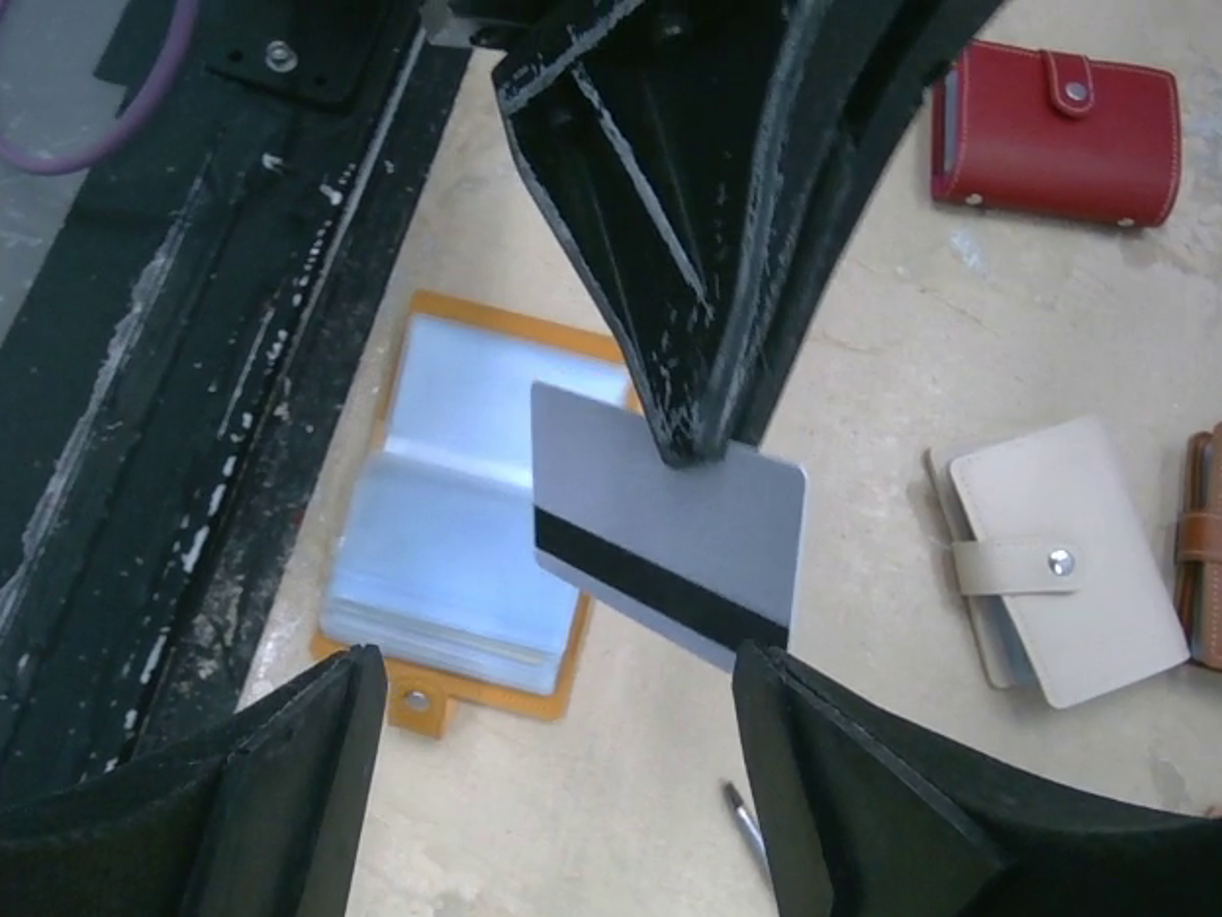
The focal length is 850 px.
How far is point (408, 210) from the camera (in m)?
0.387
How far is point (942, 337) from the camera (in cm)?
38.3
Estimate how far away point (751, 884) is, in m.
0.328
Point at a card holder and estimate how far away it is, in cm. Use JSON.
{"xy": [1078, 631], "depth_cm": 33.1}
